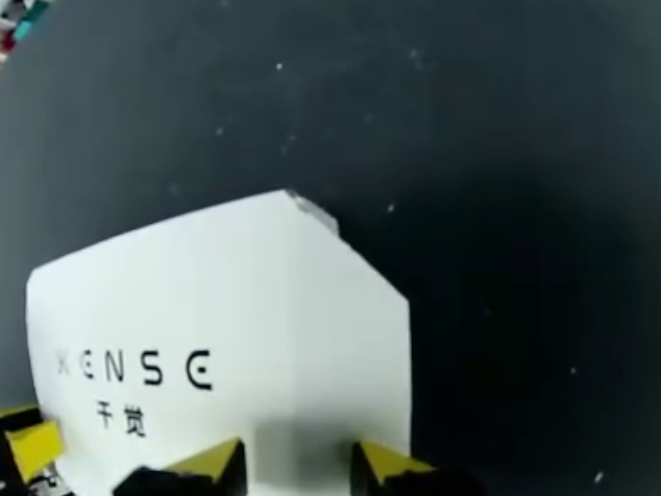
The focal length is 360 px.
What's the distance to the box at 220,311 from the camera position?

Approximately 0.117 metres.

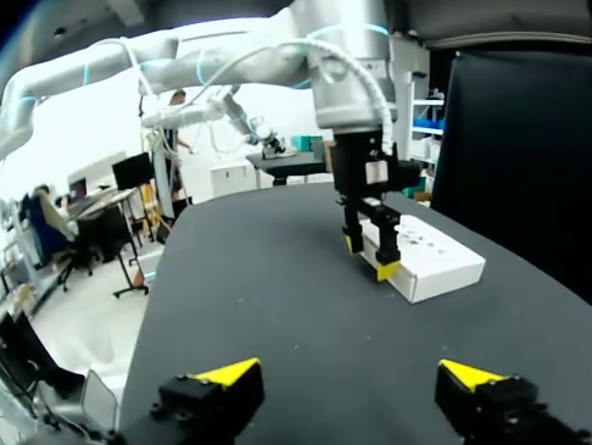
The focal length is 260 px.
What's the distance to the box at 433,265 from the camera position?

Approximately 0.301 metres.

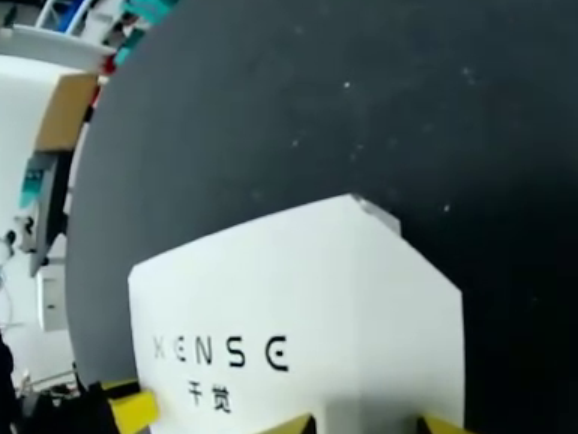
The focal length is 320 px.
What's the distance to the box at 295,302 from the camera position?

Approximately 0.121 metres.

